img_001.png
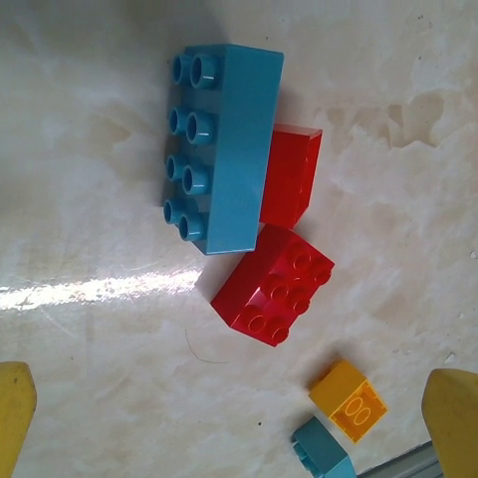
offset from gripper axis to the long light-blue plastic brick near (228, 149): 0.001 metres left and 0.045 metres up
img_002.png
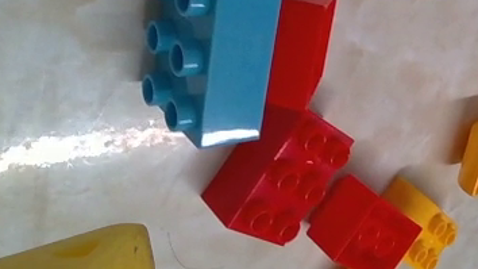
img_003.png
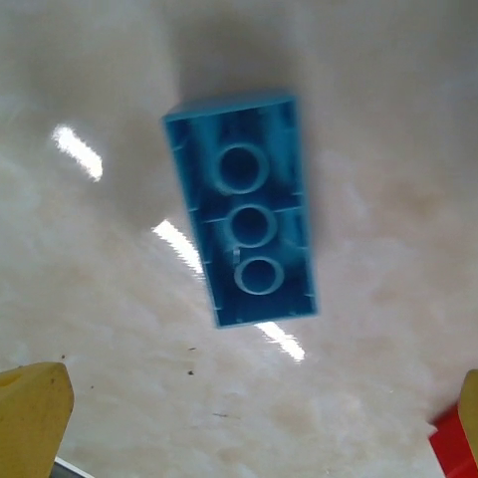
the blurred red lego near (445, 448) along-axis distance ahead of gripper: 0.045 metres
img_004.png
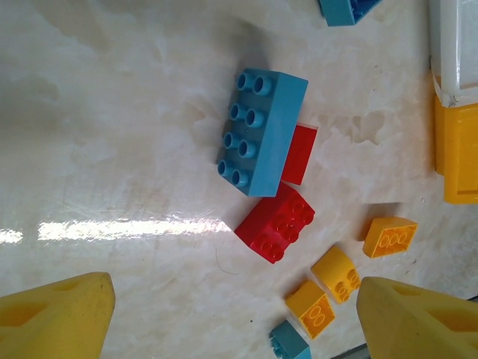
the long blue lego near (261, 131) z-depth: 0.146 metres
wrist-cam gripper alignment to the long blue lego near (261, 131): 0.012 metres right and 0.031 metres up
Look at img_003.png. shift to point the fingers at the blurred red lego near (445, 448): 0.079 metres right and 0.084 metres down
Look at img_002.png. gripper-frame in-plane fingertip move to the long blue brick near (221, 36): 0.025 metres left and 0.019 metres up
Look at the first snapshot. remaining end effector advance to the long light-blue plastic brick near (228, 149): 0.048 metres
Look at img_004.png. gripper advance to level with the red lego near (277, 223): 0.090 metres
